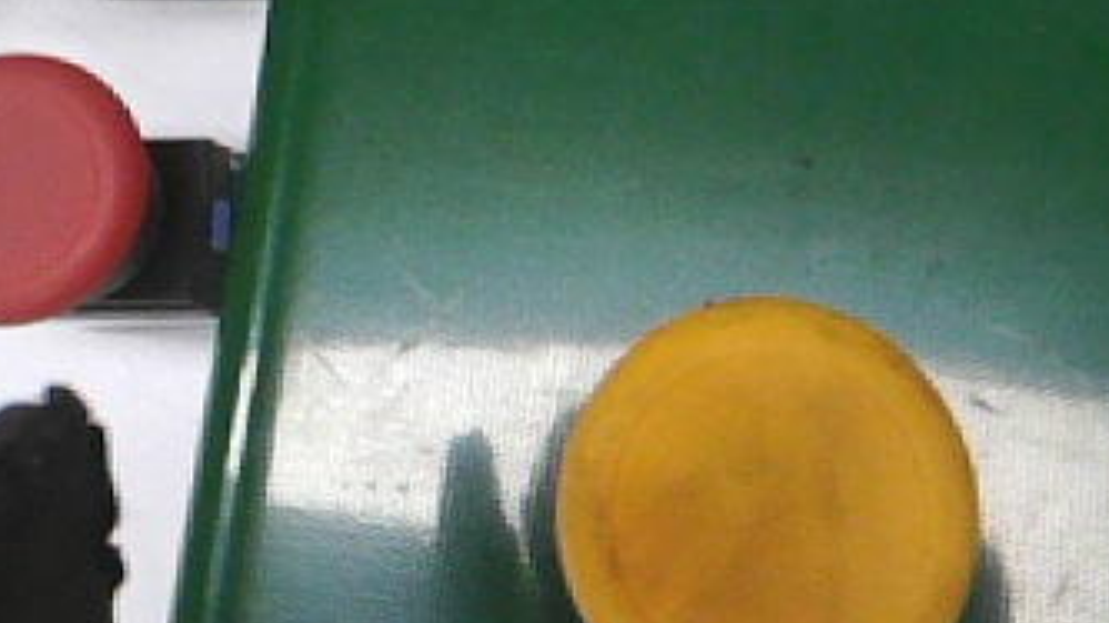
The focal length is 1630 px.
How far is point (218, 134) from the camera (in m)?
0.30
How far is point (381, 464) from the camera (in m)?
0.22
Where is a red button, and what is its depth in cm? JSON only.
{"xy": [14, 171], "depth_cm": 22.7}
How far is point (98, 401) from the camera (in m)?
0.29
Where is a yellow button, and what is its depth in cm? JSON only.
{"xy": [770, 521], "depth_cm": 15.5}
